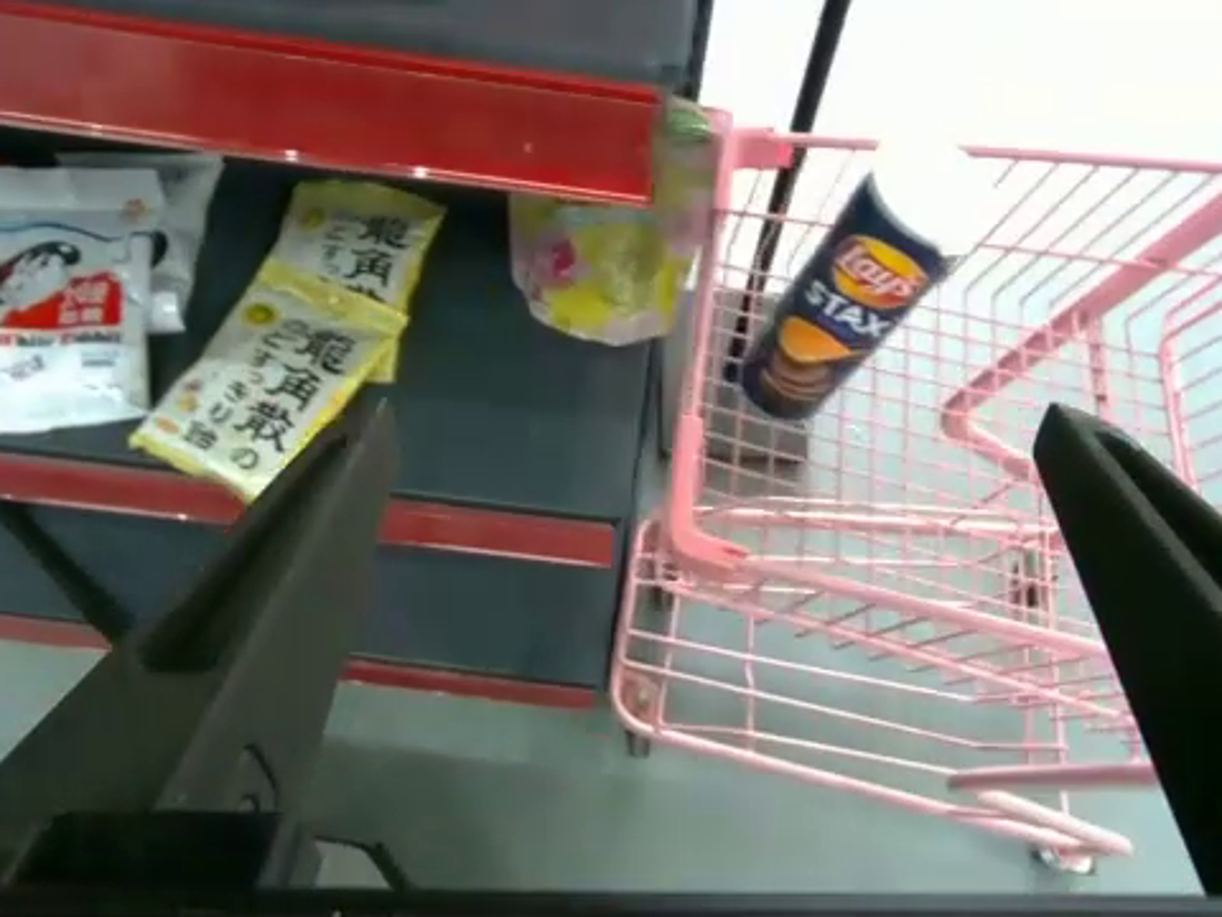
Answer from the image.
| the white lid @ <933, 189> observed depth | 41.9 centimetres. |
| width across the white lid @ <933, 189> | 6.3 centimetres. |
